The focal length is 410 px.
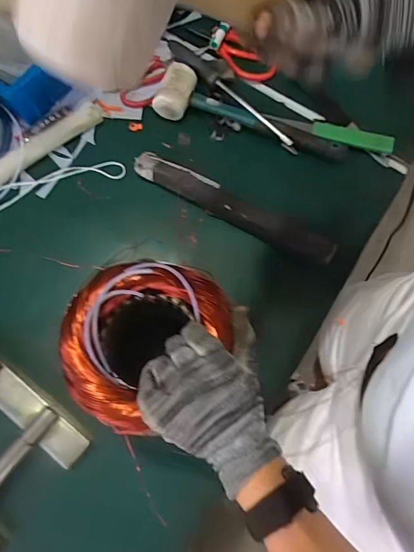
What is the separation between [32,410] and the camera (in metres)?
0.480

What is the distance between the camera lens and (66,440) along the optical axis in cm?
47.2

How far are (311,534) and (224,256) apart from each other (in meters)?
0.355

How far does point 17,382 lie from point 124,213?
25.9 centimetres

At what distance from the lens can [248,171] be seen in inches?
25.28

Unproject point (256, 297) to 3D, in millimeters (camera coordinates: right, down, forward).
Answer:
(69, 30, 573)

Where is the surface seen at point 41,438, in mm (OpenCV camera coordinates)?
(-186, 183, 464)

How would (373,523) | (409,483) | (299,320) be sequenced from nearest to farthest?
1. (409,483)
2. (373,523)
3. (299,320)

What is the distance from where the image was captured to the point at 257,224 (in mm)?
552

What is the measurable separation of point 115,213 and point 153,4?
1.483 feet

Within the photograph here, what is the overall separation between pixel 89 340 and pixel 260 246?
0.971ft

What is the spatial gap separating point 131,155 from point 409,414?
0.480 metres

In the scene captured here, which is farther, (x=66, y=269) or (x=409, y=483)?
(x=66, y=269)

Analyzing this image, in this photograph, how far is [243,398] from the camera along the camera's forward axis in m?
0.329

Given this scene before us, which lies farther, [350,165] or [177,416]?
[350,165]

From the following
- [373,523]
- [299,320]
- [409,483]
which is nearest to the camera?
[409,483]

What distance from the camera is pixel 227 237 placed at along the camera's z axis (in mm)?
572

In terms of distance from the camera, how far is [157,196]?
58.1 cm

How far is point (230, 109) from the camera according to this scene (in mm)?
595

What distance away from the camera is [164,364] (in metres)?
0.330

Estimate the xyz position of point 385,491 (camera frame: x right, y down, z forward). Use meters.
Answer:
(0.148, 0.178, 0.341)

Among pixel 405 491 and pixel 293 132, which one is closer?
pixel 405 491

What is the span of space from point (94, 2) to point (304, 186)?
0.544 meters
